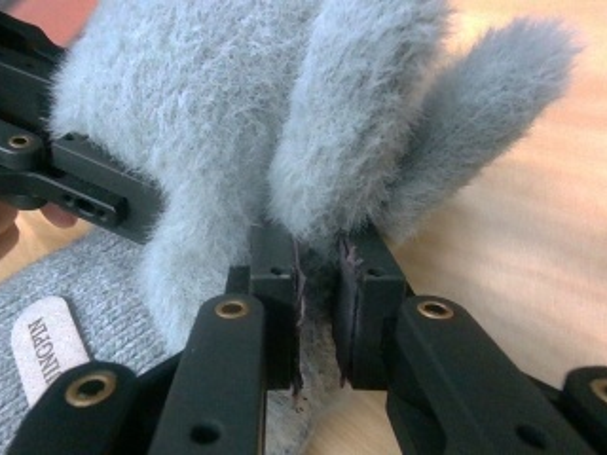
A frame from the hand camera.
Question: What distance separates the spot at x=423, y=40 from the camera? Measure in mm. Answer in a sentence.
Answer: The estimated depth of the spot at x=423, y=40 from the camera is 82 mm.

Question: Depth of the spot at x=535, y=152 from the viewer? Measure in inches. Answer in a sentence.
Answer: Along the camera's viewing axis, the spot at x=535, y=152 is 7.5 in out.

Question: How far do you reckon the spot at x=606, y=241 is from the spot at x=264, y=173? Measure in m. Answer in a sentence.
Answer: The segment joining the spot at x=606, y=241 and the spot at x=264, y=173 has a length of 0.138 m.

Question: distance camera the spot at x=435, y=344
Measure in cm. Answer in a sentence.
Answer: The depth of the spot at x=435, y=344 is 6.5 cm.

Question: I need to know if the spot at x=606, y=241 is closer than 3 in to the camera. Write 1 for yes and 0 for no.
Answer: 0

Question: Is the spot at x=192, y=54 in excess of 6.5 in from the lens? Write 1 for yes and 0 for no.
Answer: 0

